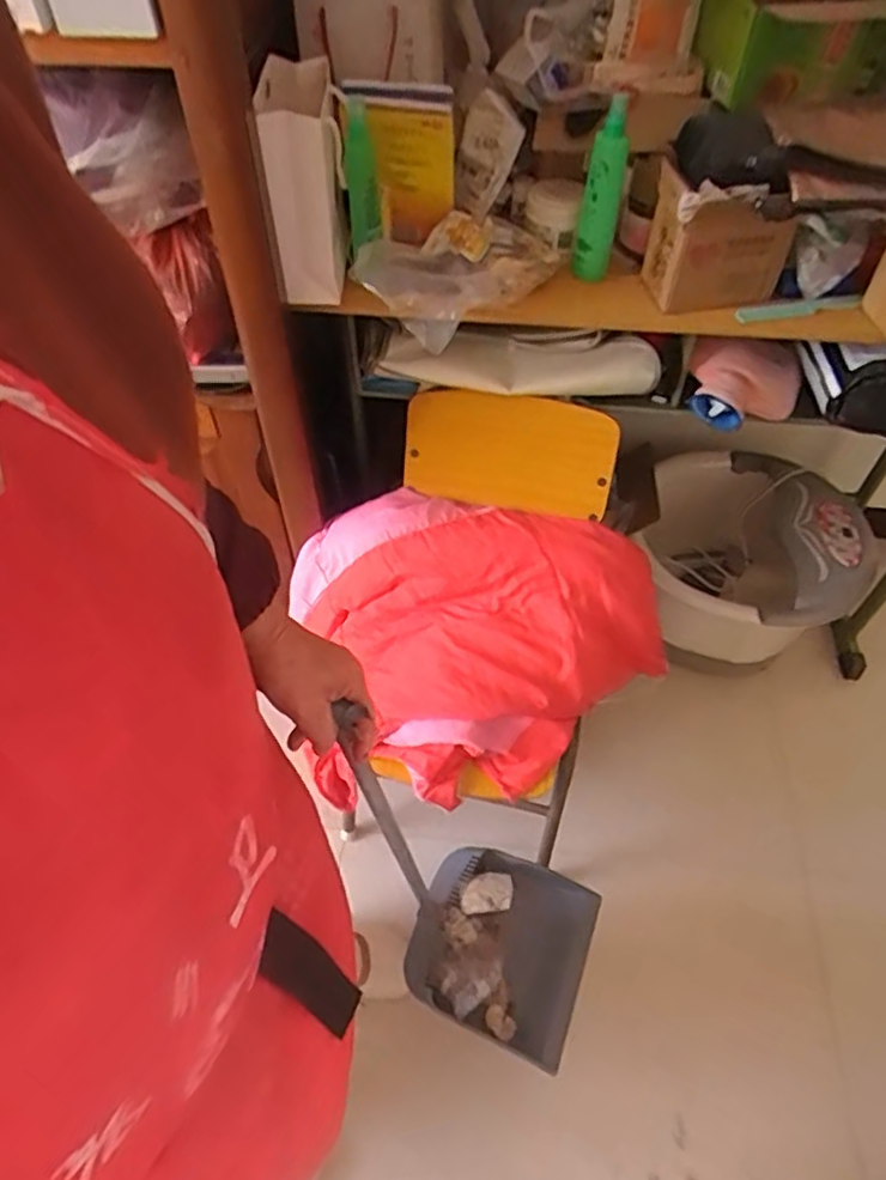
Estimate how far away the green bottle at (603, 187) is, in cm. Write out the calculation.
Endpoints: (622, 93), (585, 281)
Physical span ≈ 22.5 cm
Span in the image = √((622 - 585)² + (281 - 93)²) = 192 px
Focal length ≈ 730 px
Depth = focal length × physical span / span in the image = 730 × 22.5 / 192 = 85.5 cm
